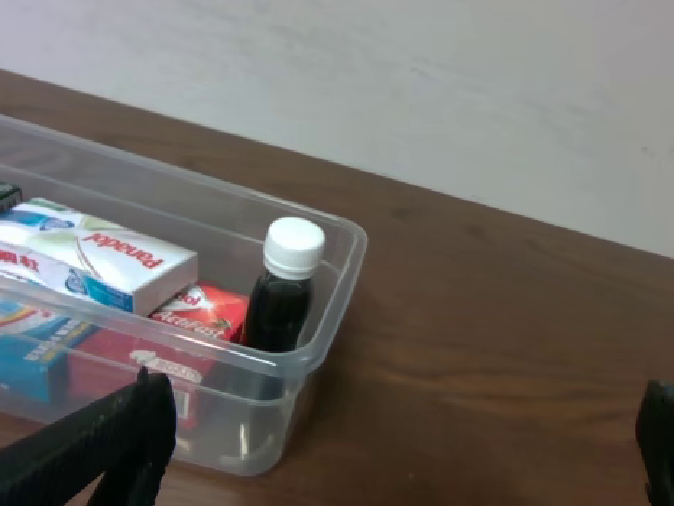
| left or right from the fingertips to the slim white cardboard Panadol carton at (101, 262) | left |
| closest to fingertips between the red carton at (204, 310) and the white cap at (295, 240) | the white cap |
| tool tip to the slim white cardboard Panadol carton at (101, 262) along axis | 154 millimeters |
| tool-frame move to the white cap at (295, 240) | left by 55 millimeters, then down by 25 millimeters, then forward by 142 millimeters |
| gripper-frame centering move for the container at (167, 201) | left by 153 millimeters, then down by 28 millimeters |
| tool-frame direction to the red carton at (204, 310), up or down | down |
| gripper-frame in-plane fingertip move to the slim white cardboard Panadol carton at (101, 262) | left by 166 millimeters, then down by 44 millimeters |
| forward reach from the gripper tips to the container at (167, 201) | 210 millimeters |
